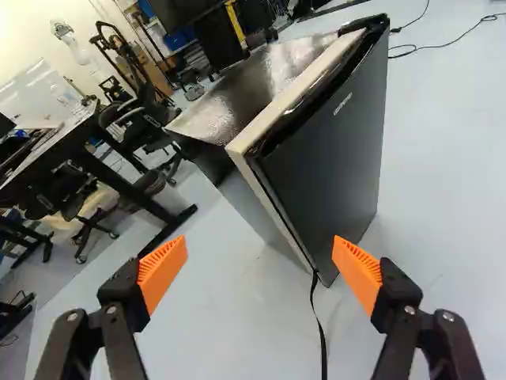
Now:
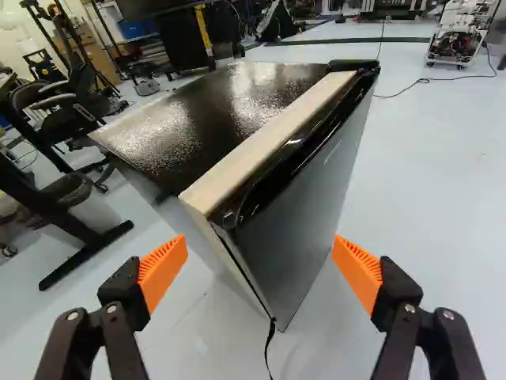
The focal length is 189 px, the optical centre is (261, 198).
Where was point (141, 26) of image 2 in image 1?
[182, 36]
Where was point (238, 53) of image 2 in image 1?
[271, 37]
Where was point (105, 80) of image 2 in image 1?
[161, 93]
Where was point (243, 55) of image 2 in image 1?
[276, 38]
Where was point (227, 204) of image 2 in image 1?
[255, 144]
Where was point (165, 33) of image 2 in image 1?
[203, 37]
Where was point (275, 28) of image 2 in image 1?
[307, 2]
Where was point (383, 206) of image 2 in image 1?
[438, 166]
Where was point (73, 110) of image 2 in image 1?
[144, 120]
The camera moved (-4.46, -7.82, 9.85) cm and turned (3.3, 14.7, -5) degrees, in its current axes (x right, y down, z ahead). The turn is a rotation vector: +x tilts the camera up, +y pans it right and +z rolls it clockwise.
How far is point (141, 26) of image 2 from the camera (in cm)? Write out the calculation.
Same point in image 1: (182, 36)
Lens distortion: too large to triangulate
Depth by eye ~ 325.9 cm
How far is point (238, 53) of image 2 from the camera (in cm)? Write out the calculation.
Same point in image 1: (271, 37)
Lens distortion: small
Corrected for the turn = (271, 37) rotated by (-3.3, -14.7, 5) degrees = (236, 53)
Parallax in x = 236 - 238 = -2 px, too small to triangulate
Depth by eye ~ 406.3 cm
